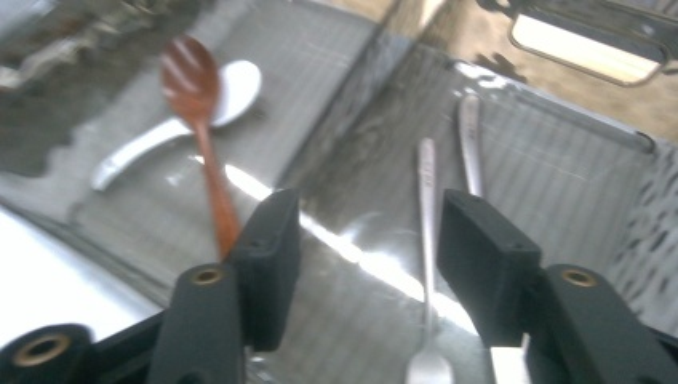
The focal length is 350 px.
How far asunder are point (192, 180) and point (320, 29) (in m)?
0.165

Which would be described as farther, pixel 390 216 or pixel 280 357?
pixel 390 216

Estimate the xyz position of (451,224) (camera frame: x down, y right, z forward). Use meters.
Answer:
(0.009, 0.030, 0.093)

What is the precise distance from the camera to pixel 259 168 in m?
0.240

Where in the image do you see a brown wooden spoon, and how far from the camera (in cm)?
[192, 82], 23.7 cm

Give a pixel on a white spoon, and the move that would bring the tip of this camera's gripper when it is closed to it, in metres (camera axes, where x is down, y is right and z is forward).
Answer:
(232,88), offset (-0.078, -0.082, 0.129)

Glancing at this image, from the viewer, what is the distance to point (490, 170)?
0.756 ft

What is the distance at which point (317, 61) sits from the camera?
0.280 m

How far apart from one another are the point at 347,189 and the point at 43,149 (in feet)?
0.743

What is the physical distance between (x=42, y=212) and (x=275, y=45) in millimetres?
210

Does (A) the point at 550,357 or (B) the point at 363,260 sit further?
(B) the point at 363,260

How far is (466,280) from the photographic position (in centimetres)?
8.5

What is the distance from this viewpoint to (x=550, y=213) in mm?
216

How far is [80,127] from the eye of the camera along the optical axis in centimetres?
26.2

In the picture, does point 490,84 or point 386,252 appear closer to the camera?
point 386,252

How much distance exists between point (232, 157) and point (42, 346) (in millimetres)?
198

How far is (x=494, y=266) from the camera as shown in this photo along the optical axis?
73mm

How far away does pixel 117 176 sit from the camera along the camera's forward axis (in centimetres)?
24.1

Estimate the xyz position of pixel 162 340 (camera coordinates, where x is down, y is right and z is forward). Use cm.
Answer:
(2.2, -2.7, 5.2)
